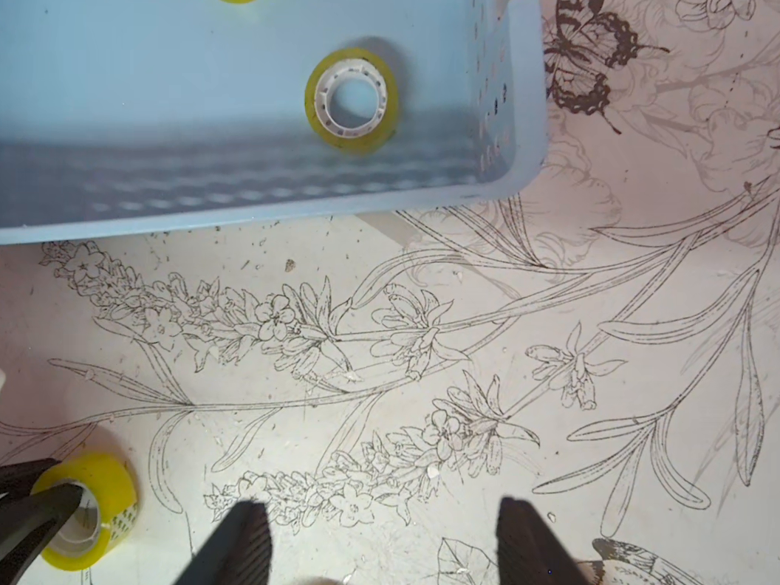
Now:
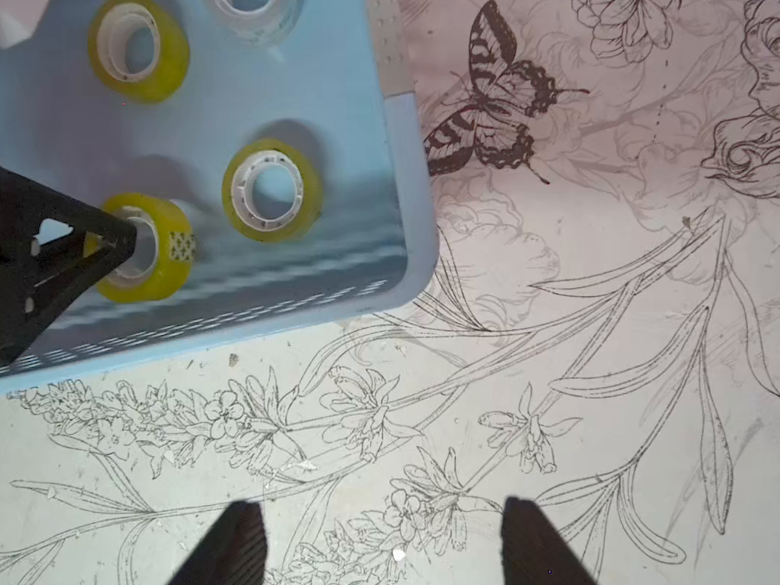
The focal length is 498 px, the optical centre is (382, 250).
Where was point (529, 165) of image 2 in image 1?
[604, 113]
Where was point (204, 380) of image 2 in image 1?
[258, 282]
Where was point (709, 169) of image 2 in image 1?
[775, 140]
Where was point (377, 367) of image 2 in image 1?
[432, 289]
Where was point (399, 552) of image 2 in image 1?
[433, 470]
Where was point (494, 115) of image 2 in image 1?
[575, 61]
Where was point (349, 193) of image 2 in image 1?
[425, 119]
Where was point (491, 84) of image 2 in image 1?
[575, 31]
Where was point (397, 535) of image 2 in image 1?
[433, 453]
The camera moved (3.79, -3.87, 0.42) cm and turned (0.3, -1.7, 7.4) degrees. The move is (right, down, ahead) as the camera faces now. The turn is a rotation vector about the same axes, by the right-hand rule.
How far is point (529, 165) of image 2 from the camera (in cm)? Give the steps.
In image 1: (604, 113)
Lens distortion: small, but non-square pixels can throw off triangulation
Estimated depth ≈ 24.4 cm
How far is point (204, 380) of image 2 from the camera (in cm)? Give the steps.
In image 1: (258, 282)
Lens distortion: small, but non-square pixels can throw off triangulation
Estimated depth ≈ 25.9 cm
